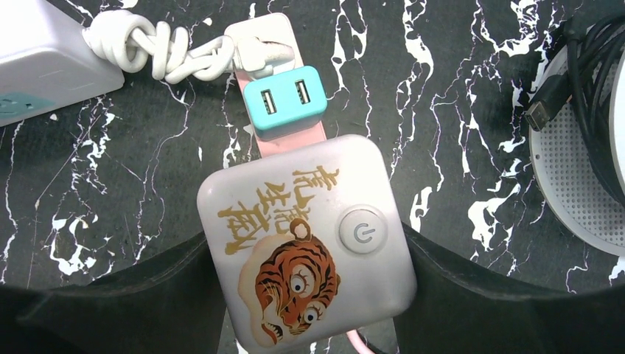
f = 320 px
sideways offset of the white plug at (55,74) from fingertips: left by 13.7 cm
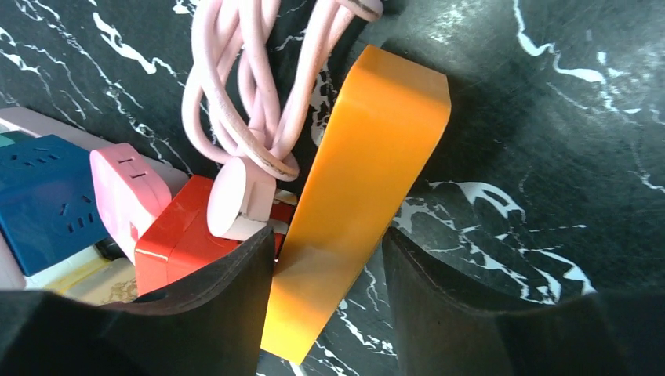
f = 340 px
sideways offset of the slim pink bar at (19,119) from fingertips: left by 24.3 cm
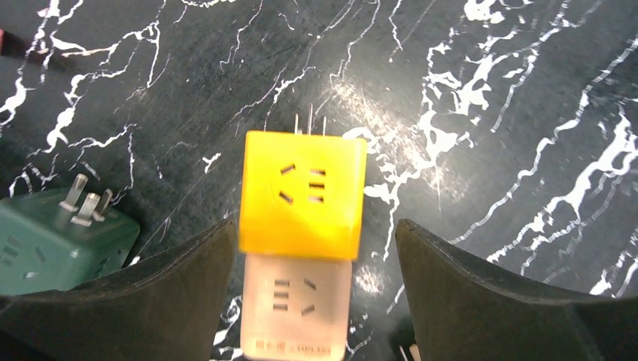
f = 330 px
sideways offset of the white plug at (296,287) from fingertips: left by 1.0 cm
